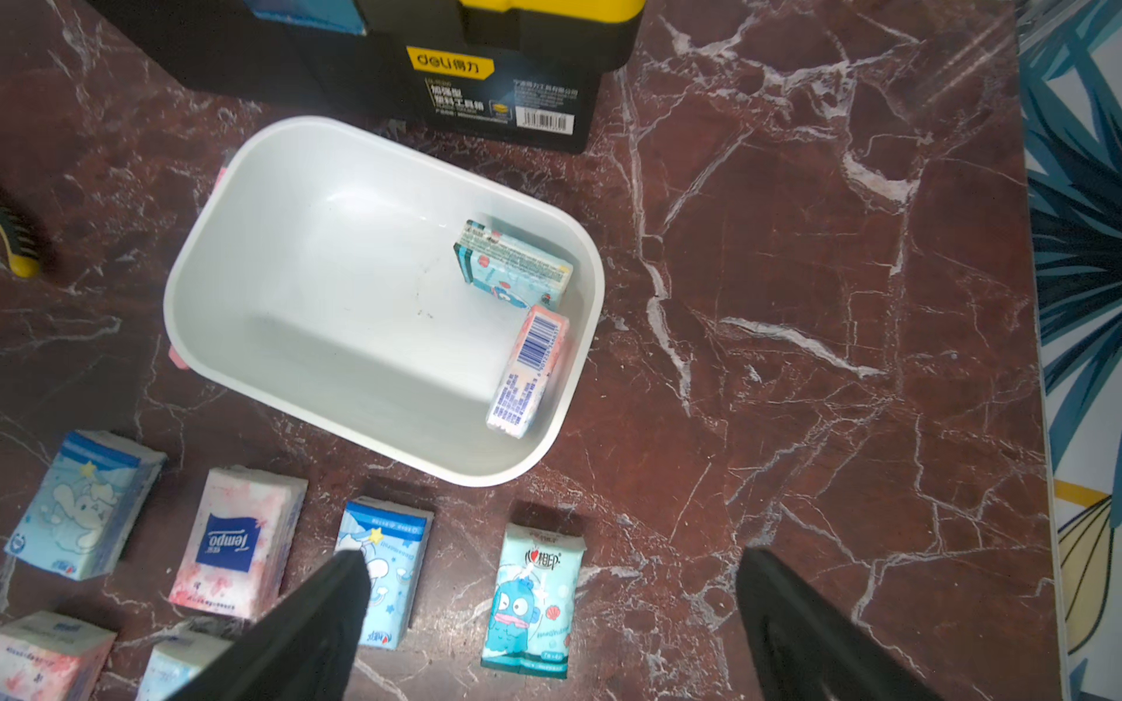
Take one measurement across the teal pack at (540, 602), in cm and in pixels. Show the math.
Actual size ≈ 5.0 cm
Opposite edges: (494, 595), (573, 608)
Size in the image = √((573 - 494)² + (608 - 595)²) = 80 px
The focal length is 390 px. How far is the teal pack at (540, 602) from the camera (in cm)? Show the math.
Distance from the camera = focal length · actual size / size in the image = 390 · 5.0 / 80 = 24.4 cm
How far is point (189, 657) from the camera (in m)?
0.238
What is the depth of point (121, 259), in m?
0.299
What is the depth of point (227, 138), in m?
0.317
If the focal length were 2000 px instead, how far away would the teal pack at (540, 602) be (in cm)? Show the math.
Distance from the camera = focal length · actual size / size in the image = 2000 · 5.0 / 80 = 125.0 cm
